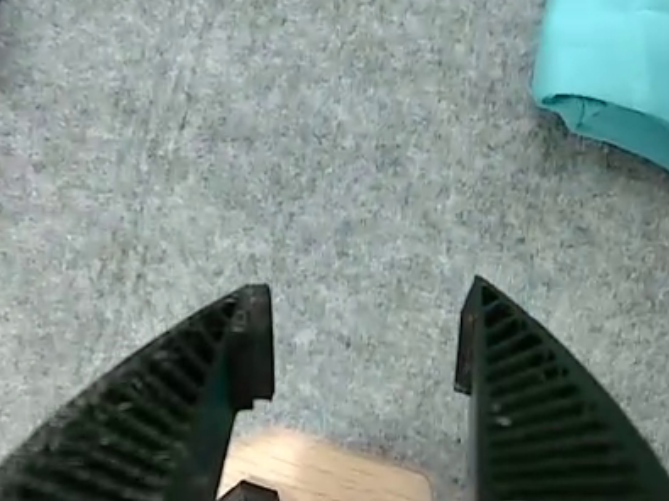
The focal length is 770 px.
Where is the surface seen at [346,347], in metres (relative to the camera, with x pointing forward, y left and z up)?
(0.260, -0.004, -0.032)

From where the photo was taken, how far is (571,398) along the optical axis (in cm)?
10.3

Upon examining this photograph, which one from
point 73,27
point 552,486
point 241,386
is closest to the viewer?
point 552,486

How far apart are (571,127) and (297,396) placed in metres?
0.123

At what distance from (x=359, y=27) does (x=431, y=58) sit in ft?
0.082

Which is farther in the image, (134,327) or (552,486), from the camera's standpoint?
(134,327)

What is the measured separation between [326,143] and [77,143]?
82 millimetres

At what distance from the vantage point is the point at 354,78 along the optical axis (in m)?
0.246

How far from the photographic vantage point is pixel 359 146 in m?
0.250

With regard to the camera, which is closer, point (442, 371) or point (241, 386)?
point (241, 386)

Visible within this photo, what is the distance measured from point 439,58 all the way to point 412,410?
117 millimetres

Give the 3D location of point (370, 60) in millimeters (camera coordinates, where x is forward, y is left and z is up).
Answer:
(245, -12, 61)

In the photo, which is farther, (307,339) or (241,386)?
(307,339)

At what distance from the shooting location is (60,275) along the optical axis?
0.256 m

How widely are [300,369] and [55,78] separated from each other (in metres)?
0.125

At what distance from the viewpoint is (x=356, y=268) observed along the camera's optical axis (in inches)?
10.08

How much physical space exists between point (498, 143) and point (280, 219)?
7.5 cm

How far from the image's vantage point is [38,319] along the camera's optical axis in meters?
0.259

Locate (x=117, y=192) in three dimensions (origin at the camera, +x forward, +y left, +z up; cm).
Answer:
(25.1, 7.2, 1.9)

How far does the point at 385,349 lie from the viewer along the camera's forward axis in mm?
261

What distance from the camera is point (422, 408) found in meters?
0.266

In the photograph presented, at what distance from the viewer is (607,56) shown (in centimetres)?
21.7

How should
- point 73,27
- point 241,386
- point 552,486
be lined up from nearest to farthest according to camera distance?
point 552,486 < point 241,386 < point 73,27
